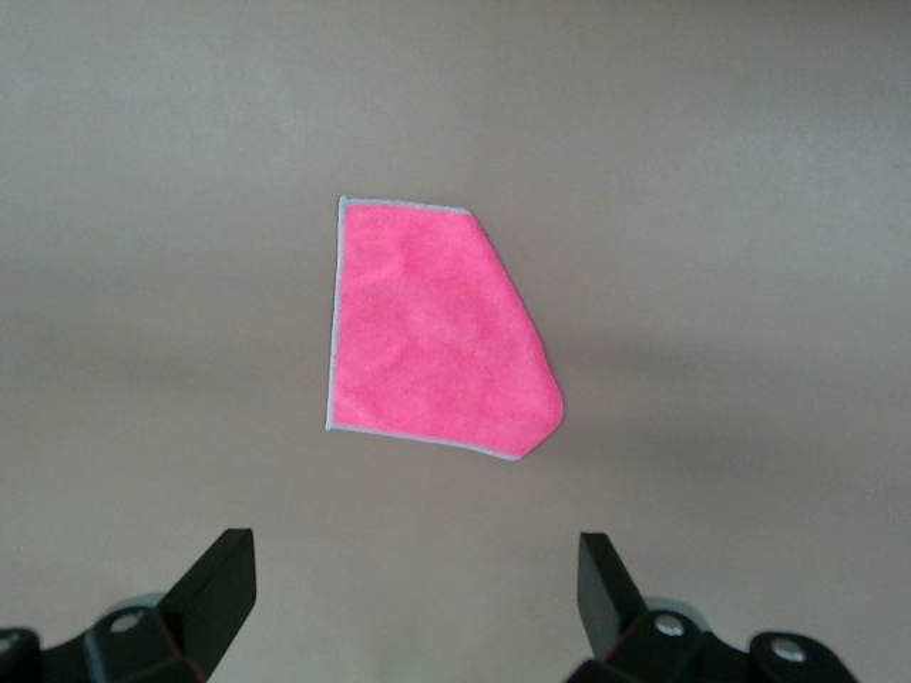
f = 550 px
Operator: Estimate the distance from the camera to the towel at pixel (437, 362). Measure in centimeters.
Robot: ~54.5 centimetres
